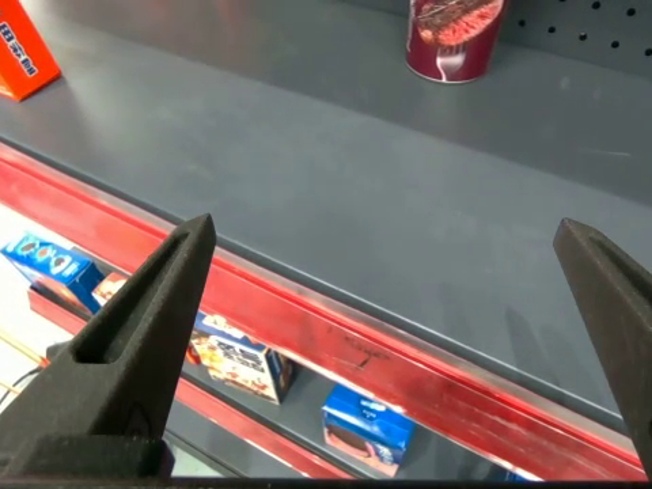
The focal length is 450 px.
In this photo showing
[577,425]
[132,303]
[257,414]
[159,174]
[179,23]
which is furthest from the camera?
[257,414]

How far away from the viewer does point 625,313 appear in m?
0.088

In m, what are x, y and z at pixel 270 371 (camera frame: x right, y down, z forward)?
(-0.063, 0.147, 0.522)

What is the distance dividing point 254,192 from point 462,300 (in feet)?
0.463

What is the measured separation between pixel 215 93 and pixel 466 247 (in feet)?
0.709

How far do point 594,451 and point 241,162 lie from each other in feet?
0.832

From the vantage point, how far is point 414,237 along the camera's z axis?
26.6cm

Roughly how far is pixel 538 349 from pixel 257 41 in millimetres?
322

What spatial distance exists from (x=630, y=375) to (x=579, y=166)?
0.848 feet

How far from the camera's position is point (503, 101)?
0.343 meters

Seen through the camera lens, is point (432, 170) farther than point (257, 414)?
No

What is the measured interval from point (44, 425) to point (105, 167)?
0.259 meters

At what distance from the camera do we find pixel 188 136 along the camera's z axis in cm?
31.0

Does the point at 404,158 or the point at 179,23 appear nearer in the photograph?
the point at 404,158

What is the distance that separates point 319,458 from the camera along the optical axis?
551mm

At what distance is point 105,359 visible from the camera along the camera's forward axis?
83mm

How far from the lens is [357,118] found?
12.84 inches

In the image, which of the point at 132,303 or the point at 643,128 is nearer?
the point at 132,303

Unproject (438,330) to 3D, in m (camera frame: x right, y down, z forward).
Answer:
(0.058, 0.045, 0.230)

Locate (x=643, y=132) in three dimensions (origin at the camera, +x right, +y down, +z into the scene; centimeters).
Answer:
(24.3, -8.6, 32.5)

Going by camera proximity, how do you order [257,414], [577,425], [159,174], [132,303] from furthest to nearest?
1. [257,414]
2. [159,174]
3. [577,425]
4. [132,303]

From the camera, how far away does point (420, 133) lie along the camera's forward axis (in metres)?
0.319

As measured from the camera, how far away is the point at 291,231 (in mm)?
265
